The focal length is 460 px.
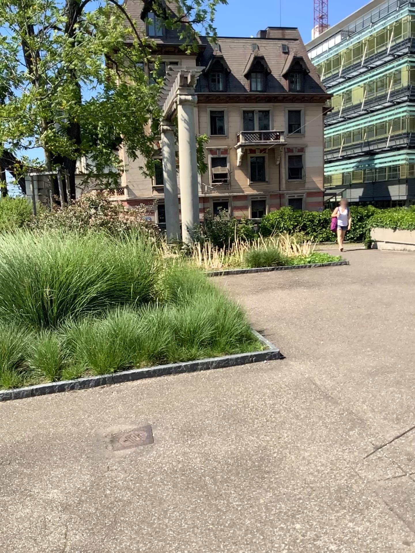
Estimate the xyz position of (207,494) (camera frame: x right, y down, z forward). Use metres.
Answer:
(0.00, 1.15, 2.34)

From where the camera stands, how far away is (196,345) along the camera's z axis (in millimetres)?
4469

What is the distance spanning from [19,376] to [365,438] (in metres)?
2.91

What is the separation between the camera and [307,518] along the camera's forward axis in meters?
2.11

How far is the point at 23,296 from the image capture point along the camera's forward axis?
4.49 m

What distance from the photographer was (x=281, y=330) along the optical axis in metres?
5.00

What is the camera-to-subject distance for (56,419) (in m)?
3.35

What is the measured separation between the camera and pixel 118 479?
2541 mm

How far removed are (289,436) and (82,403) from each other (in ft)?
5.45

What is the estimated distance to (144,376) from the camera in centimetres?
410

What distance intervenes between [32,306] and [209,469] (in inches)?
112

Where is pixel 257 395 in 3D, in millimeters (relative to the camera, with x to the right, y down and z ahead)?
(388, 958, 3512)

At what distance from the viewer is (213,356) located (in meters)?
4.28

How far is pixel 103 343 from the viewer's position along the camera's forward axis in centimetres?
416

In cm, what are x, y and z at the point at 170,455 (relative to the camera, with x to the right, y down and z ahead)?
(-22, 111, 275)

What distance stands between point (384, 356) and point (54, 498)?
2.93 m

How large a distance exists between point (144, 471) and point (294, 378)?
162 centimetres

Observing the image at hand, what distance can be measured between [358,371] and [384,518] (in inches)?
71.5
